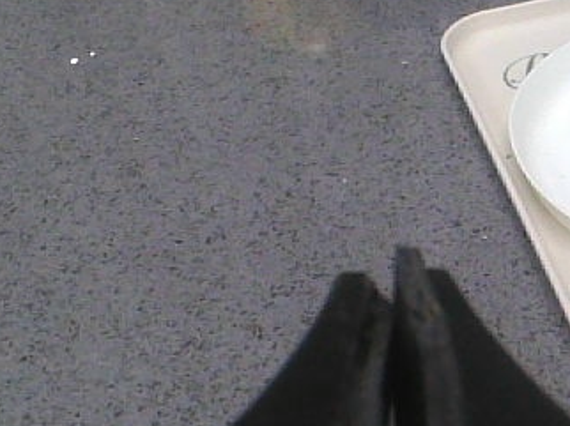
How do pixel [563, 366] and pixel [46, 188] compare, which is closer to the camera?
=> pixel [563, 366]
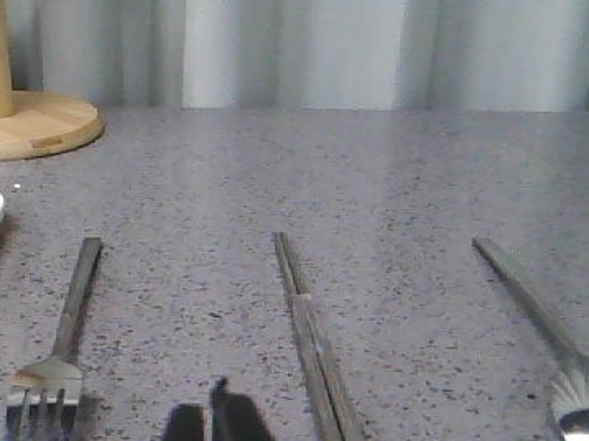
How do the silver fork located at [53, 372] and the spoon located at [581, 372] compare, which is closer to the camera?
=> silver fork
